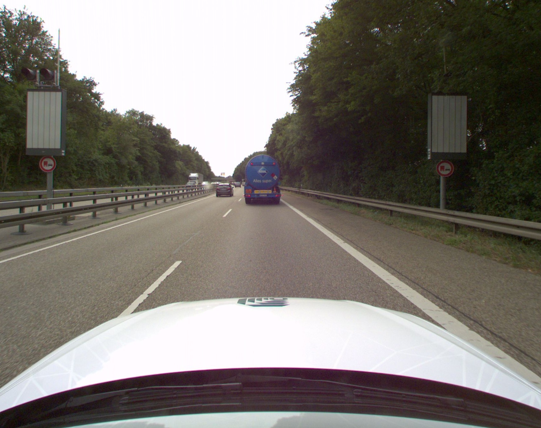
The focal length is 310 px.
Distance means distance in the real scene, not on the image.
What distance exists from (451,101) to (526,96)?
8.08ft

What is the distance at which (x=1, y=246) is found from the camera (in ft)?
24.2

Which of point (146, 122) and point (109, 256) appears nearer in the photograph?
point (109, 256)

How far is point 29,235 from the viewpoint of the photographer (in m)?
8.69

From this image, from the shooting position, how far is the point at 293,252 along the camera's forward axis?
6787mm

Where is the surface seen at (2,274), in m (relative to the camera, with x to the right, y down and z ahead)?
(-4.64, 1.02, 5.26)

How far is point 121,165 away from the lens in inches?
2036

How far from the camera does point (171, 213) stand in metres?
15.4

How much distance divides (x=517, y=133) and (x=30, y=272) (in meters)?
12.8

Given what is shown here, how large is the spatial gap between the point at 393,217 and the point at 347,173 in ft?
49.6

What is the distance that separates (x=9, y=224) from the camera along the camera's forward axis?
8.01 meters

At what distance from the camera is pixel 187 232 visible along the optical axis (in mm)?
9607

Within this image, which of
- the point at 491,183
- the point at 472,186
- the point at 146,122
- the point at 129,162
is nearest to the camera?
the point at 491,183

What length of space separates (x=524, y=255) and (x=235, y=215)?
10584 millimetres

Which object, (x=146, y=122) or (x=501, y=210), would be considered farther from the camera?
(x=146, y=122)

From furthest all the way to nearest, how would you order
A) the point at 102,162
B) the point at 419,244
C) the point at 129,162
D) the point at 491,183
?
the point at 129,162 > the point at 102,162 > the point at 491,183 > the point at 419,244

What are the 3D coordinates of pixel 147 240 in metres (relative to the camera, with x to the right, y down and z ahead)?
(-3.35, 0.69, 8.36)

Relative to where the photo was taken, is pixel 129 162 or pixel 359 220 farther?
pixel 129 162

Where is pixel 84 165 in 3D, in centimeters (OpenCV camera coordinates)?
(-2645, -684, 4210)

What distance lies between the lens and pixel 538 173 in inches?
352

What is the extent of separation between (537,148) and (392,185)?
9774mm

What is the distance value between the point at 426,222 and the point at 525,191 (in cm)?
276

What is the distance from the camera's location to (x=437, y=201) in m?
13.1
